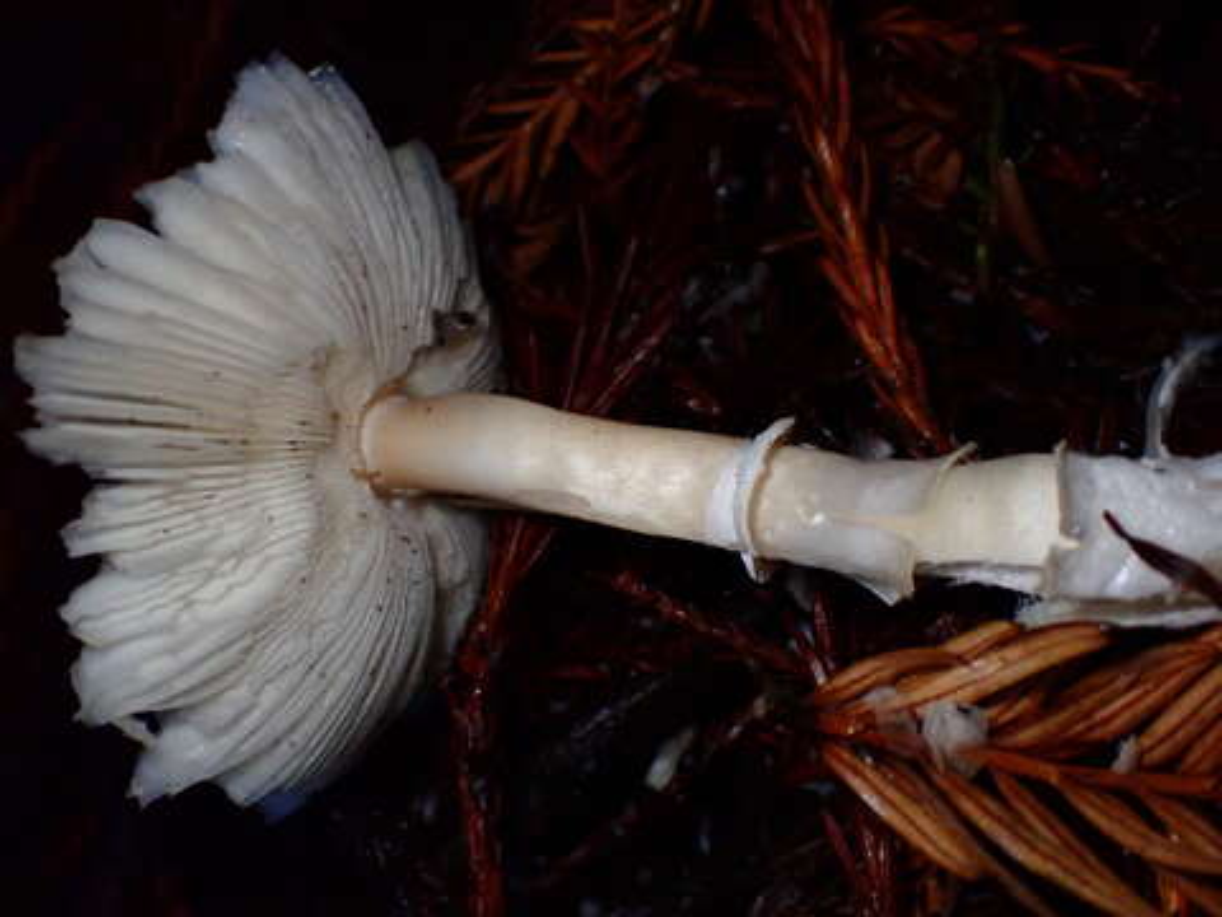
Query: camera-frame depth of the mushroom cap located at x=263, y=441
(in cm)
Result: 11.9 centimetres
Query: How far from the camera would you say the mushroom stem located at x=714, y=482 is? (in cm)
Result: 12.0 centimetres
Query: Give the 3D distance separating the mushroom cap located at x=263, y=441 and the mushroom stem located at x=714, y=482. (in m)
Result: 0.033 metres
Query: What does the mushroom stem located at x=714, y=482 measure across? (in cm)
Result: 0.7 centimetres
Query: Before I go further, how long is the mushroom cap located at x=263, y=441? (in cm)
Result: 5.3 centimetres
